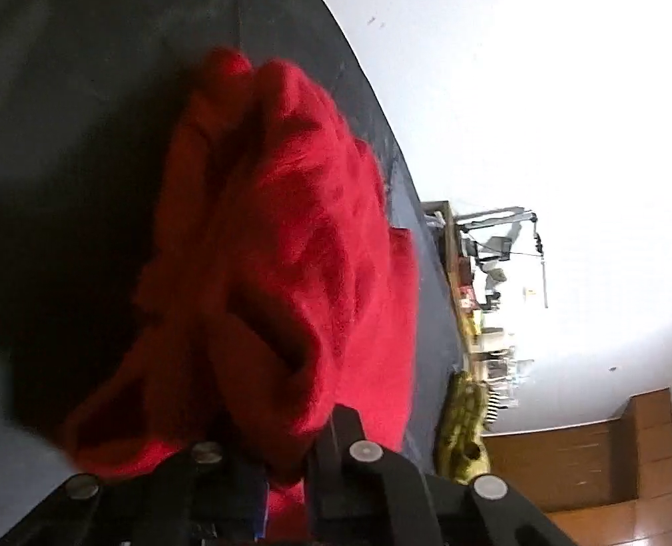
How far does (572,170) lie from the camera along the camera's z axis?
167.5cm

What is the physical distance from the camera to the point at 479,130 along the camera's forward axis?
5.361ft

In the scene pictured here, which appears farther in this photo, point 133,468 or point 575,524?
point 575,524

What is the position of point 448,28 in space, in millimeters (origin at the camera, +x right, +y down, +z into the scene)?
(456, -915, 1319)

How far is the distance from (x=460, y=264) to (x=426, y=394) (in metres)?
1.48

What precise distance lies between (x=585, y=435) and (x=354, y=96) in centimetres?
464.6

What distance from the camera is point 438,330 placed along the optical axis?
597mm

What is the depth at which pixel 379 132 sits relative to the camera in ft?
1.45

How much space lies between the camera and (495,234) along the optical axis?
204.8 centimetres

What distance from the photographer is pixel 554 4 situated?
1.14 m

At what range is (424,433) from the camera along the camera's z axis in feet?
1.69

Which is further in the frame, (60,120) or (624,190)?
(624,190)

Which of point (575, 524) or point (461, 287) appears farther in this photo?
point (575, 524)

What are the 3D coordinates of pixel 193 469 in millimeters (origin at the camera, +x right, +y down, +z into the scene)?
(-27, 40, 72)

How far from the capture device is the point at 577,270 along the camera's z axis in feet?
7.02

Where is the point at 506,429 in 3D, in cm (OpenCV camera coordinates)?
(190.0, 168.7, 397.6)

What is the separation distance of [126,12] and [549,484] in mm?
4625

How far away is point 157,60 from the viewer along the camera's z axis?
156 mm

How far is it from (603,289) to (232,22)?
270.4 centimetres

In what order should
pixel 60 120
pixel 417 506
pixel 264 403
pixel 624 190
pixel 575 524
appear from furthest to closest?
pixel 575 524 → pixel 624 190 → pixel 60 120 → pixel 264 403 → pixel 417 506

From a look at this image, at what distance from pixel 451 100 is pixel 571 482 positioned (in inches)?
153.11

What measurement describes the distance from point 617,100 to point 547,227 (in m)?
0.79

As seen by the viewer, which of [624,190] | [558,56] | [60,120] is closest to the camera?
[60,120]
